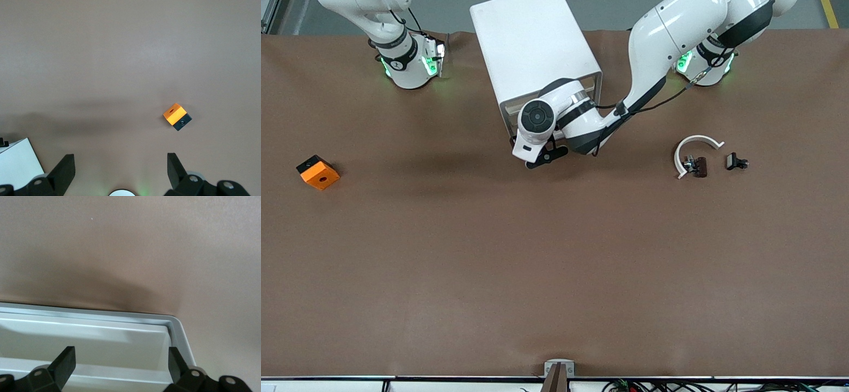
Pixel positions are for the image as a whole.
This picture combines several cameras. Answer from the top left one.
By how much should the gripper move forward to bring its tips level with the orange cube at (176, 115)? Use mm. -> 405 mm
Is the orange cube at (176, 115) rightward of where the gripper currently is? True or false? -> true
